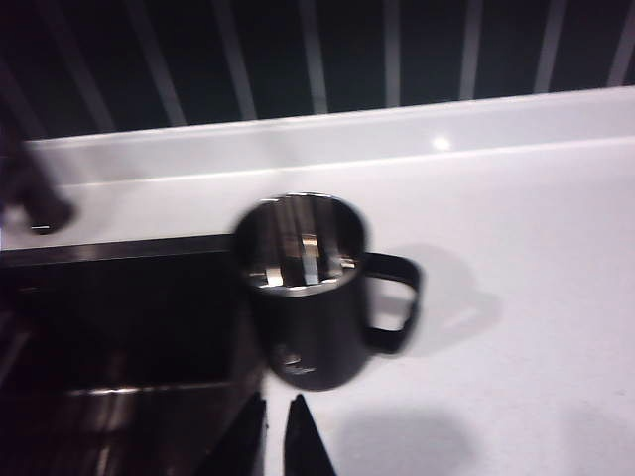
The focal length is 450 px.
width across the mug (centimetres): 9.3
